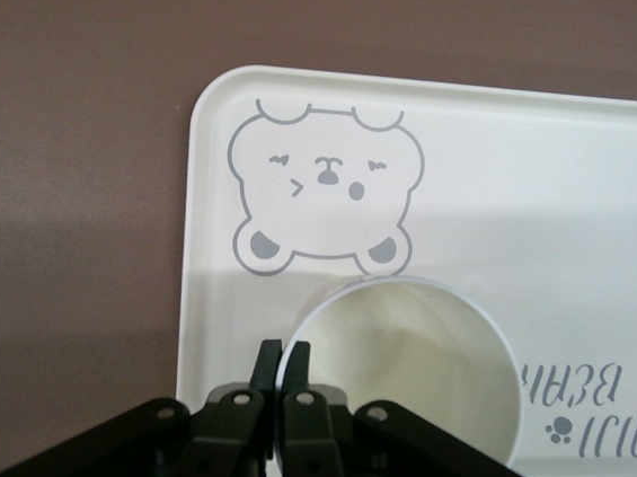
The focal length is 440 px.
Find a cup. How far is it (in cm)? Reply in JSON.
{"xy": [399, 338], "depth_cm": 20.9}
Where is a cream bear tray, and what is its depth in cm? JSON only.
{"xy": [522, 200], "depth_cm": 24.2}
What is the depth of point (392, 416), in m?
0.108
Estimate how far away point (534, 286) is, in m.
0.241
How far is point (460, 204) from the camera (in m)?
0.237
